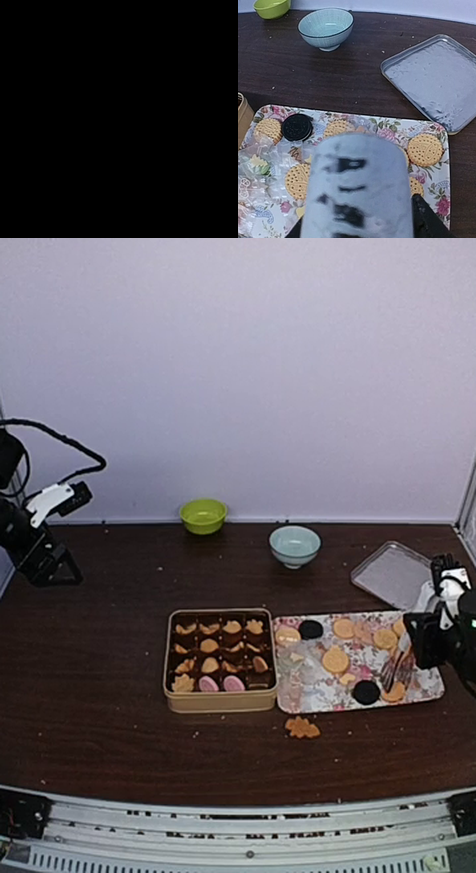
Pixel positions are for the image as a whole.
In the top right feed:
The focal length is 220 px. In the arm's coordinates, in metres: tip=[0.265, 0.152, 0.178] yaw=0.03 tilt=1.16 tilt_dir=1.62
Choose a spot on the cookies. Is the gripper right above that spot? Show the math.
Cookies: at (425, 149)
Spot straight below the gripper: (368, 204)
Error right in the picture: about 0.069 m
Error up in the picture: about 0.103 m
Picture right, in the arm's axes = (cos(yaw), sin(yaw)) = (cos(0.03), sin(0.03)) = (1.000, 0.030)
Picture up, in the arm's axes = (-sin(yaw), cos(yaw)) = (-0.030, 1.000)
Move = error right * picture right + error up * picture up = 0.069 * (1.000, 0.030) + 0.103 * (-0.030, 1.000) = (0.066, 0.105) m
Goal = tip + move = (0.265, 0.152) + (0.066, 0.105) = (0.331, 0.257) m
Length of the move = sqrt(0.066^2 + 0.105^2) = 0.124 m
Lined up (within 0.02 m)? 0.124 >= 0.02, so no
